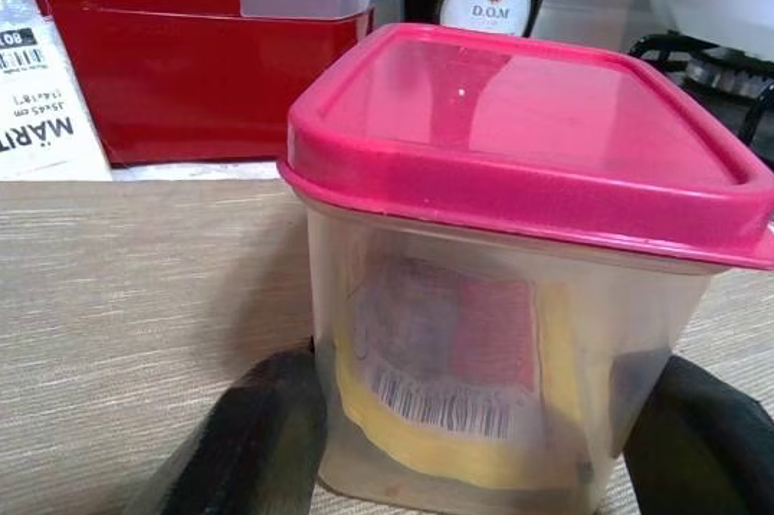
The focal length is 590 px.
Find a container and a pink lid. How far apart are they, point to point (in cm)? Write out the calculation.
Container: at (530, 210), depth: about 6.7 cm
Pink lid: at (498, 169), depth: about 6.4 cm
Offset across the image: about 0.6 cm
Depth offset = 6.7 - 6.4 = 0.3 cm
Total distance = sqrt(offset across the image^2 + depth offset^2) = sqrt(0.6^2 + 0.3^2) = 0.7 cm
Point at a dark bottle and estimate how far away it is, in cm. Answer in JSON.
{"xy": [498, 2], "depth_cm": 34.3}
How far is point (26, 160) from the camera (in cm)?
18.4
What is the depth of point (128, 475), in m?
0.103
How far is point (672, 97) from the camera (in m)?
0.112
